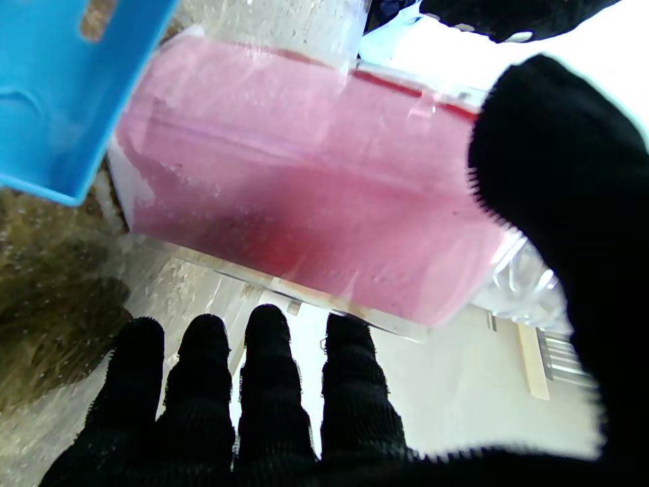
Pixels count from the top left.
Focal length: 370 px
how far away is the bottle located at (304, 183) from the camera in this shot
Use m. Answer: 0.090 m.
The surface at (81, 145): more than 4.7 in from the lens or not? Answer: No.
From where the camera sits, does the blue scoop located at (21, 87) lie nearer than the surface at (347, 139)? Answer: Yes.
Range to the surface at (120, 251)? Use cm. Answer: 12.4 cm.
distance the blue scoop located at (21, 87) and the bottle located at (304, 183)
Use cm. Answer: 6.1 cm.
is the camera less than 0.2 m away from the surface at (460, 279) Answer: Yes.
